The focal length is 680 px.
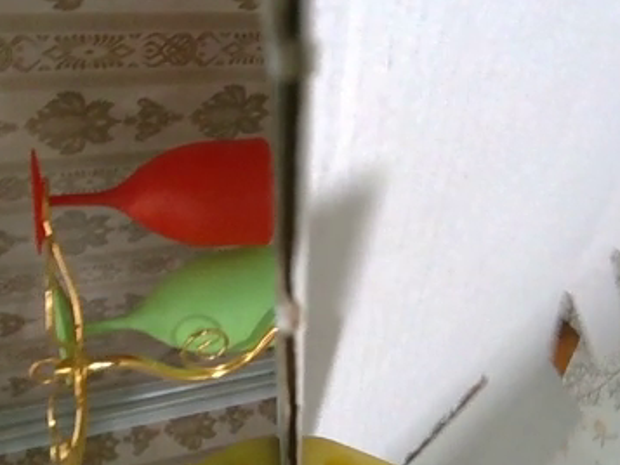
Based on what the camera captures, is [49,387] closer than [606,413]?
No

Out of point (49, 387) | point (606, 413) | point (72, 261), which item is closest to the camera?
point (606, 413)

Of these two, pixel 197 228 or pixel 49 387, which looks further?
pixel 49 387

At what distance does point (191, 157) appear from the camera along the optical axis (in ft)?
1.589

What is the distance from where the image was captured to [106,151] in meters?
0.575

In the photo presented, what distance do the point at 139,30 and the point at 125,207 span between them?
0.434 ft

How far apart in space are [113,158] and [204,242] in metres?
0.145

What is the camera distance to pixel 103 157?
57.8 centimetres

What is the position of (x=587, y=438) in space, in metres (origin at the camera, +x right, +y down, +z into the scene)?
(0.188, 0.140, 0.470)

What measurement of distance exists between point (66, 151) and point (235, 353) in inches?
8.73

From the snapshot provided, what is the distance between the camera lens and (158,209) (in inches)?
18.76

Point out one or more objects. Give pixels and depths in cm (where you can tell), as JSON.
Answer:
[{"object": "white panel", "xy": [553, 61]}, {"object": "red goblet", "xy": [179, 191], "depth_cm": 47.4}]

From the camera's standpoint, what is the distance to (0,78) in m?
0.482

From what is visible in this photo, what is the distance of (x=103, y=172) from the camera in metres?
0.593

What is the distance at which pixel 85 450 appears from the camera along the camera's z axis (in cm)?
88.6

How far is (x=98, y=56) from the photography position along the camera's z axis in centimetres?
49.6

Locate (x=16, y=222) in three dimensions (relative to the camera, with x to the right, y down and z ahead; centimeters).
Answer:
(-26.7, -0.9, 60.4)

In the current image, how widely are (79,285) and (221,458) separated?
2.192 feet
